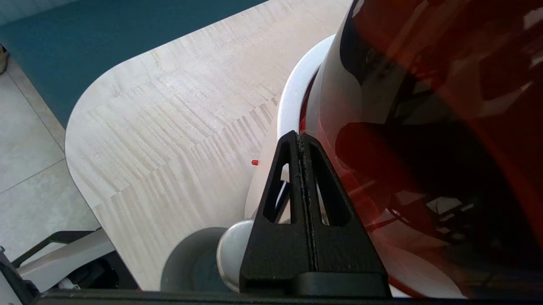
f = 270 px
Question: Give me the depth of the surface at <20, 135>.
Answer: 1.111 meters

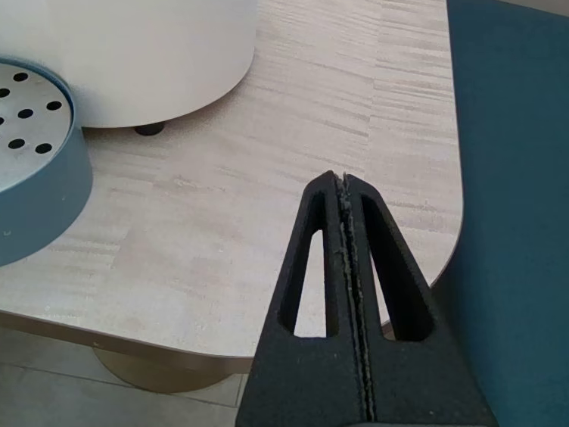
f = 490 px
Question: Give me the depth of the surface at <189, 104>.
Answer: 0.322 meters

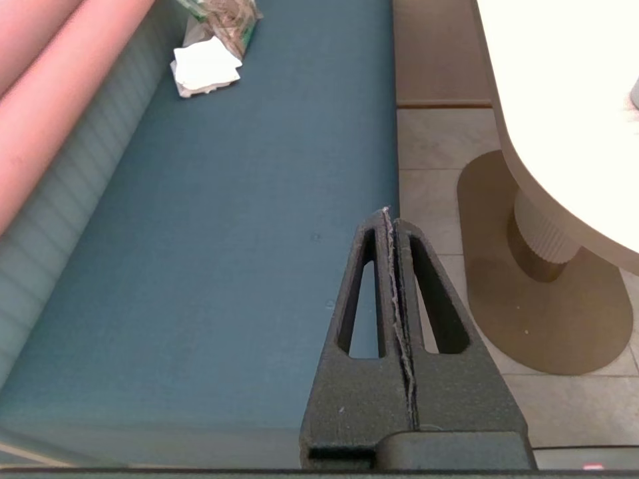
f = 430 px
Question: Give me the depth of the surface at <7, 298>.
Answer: 0.631 meters

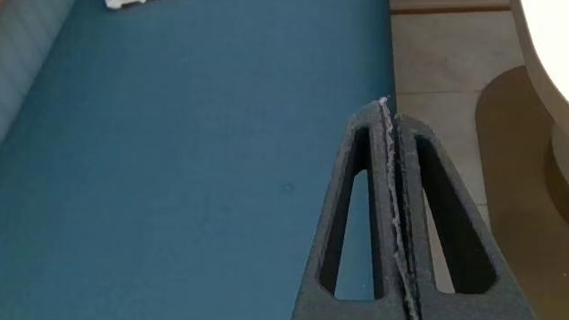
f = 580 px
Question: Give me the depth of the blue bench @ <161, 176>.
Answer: 0.728 meters

